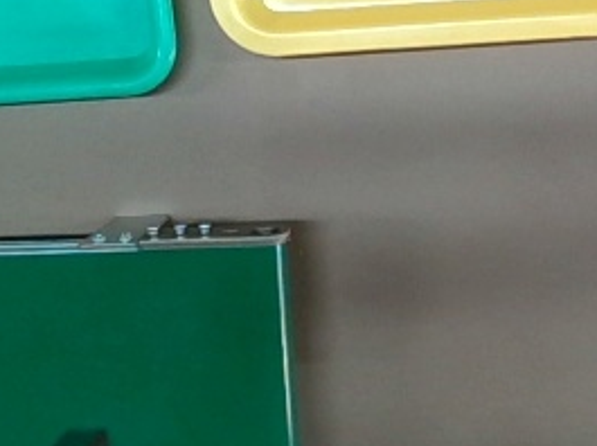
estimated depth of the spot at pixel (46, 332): 52.1cm.
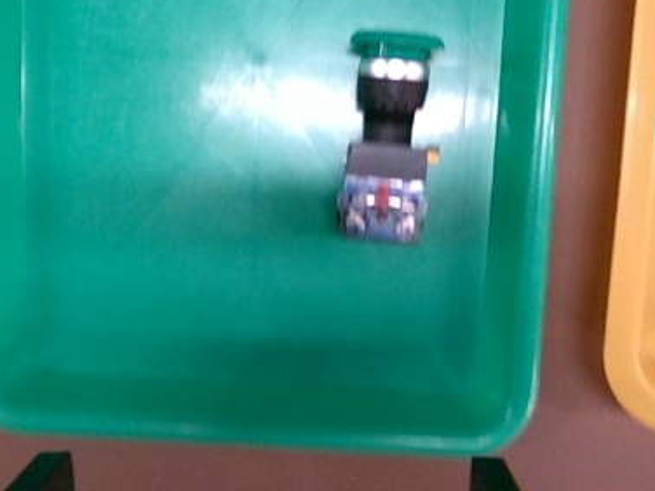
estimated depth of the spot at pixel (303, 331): 31.0cm.
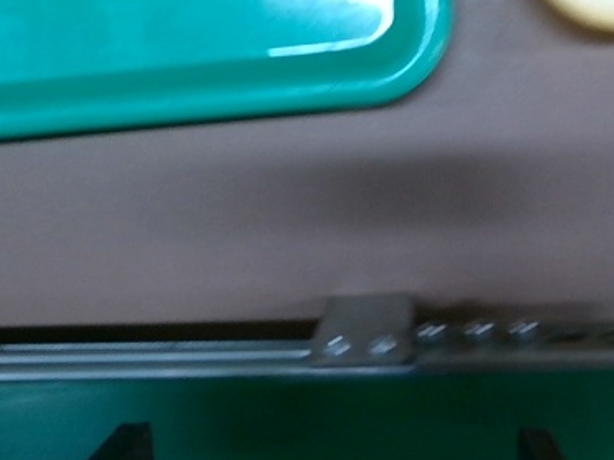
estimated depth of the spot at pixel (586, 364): 18.5cm.
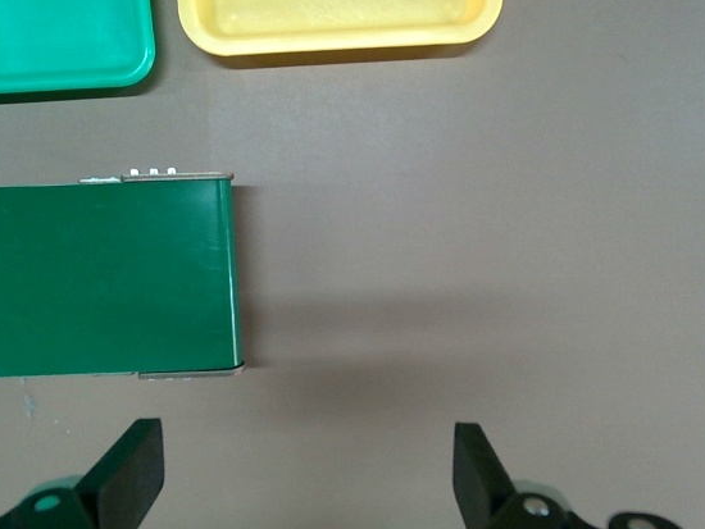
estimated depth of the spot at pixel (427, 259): 45.8cm.
